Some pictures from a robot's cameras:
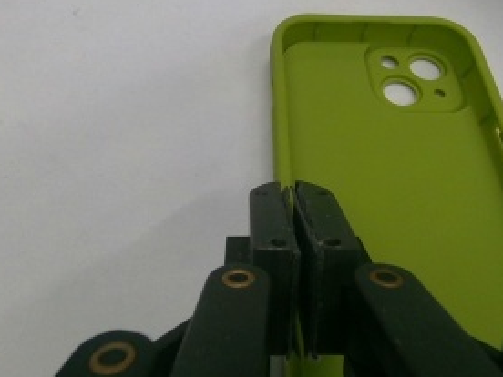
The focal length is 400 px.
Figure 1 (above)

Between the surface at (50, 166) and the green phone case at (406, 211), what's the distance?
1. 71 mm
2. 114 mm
2
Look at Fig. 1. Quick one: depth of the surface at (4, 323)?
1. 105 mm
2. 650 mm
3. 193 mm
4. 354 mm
1
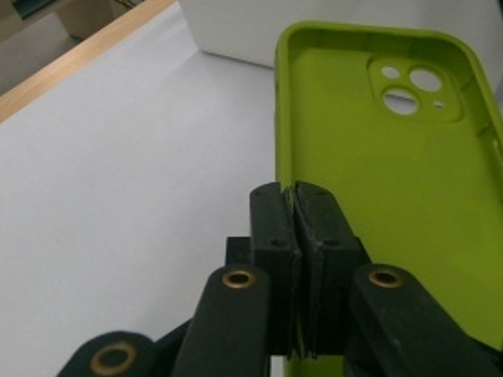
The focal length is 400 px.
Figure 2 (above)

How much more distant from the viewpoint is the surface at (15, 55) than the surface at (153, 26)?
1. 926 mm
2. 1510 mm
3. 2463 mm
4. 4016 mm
2
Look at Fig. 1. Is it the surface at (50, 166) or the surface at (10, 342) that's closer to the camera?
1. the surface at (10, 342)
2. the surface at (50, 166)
1
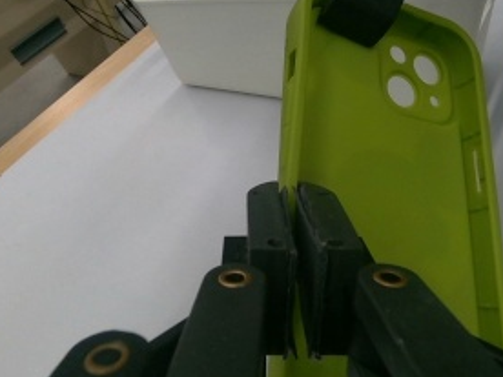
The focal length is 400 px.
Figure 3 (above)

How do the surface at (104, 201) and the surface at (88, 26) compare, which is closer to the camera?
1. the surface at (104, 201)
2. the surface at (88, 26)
1
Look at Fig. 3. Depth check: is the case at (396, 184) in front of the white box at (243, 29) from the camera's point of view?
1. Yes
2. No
1
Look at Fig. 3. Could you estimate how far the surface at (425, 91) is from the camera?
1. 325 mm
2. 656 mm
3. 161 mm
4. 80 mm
3
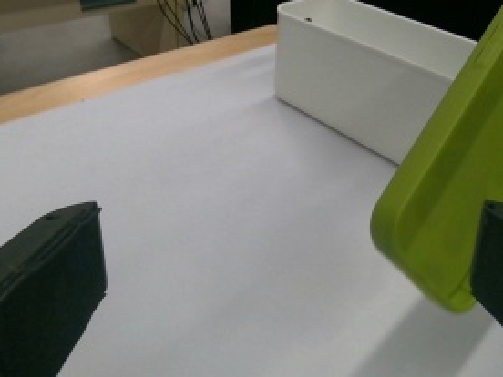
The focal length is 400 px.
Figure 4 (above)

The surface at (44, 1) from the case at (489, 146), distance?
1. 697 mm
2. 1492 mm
2
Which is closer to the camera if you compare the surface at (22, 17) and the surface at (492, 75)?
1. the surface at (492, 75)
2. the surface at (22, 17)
1
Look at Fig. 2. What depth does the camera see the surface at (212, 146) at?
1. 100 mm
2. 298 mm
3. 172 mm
2
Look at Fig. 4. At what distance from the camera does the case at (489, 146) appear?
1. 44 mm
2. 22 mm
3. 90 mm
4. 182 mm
4
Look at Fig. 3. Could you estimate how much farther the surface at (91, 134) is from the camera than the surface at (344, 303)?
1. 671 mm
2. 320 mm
2
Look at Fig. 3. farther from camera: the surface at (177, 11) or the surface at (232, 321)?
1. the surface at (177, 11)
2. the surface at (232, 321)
1
